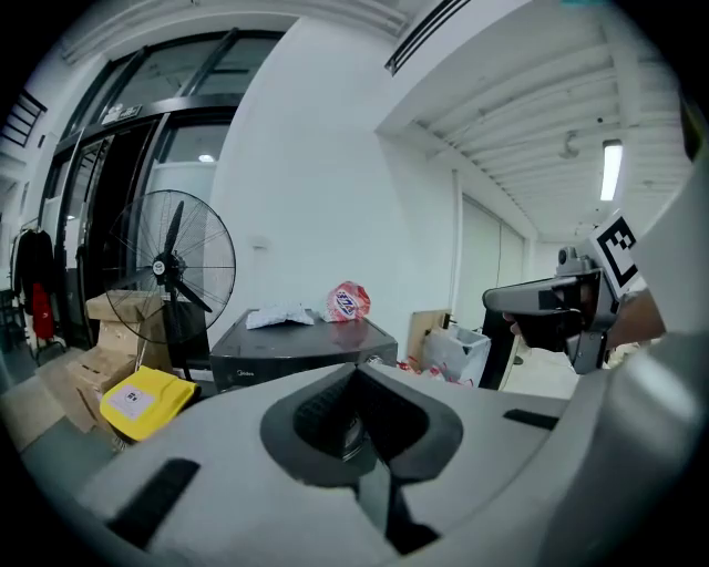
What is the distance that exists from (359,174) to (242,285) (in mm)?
1260

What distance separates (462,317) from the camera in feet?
7.097

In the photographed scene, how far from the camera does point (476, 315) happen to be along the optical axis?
7.709ft

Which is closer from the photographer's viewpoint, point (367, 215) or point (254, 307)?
point (254, 307)

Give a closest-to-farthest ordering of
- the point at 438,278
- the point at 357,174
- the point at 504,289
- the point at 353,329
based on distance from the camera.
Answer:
1. the point at 504,289
2. the point at 353,329
3. the point at 357,174
4. the point at 438,278

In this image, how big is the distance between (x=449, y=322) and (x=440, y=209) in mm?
1278

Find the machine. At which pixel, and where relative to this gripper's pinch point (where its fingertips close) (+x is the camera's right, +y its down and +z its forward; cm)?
(298, 346), offset (-18.1, 14.8, 38.3)

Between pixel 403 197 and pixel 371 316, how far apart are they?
3.768 ft

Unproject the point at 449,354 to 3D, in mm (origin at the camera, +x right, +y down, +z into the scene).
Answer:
(892, 679, 1360)

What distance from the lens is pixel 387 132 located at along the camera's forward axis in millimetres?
1274

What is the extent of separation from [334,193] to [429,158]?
1305 mm

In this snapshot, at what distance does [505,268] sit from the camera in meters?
2.804

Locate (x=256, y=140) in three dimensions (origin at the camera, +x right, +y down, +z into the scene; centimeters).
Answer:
(-73.2, -107.8, 92.5)

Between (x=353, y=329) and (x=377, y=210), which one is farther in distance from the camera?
(x=377, y=210)

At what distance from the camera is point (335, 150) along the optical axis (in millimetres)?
1158

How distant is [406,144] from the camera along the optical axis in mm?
1419

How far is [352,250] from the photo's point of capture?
1.307m

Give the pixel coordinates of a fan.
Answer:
(171, 266)

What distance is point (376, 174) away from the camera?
1317 mm
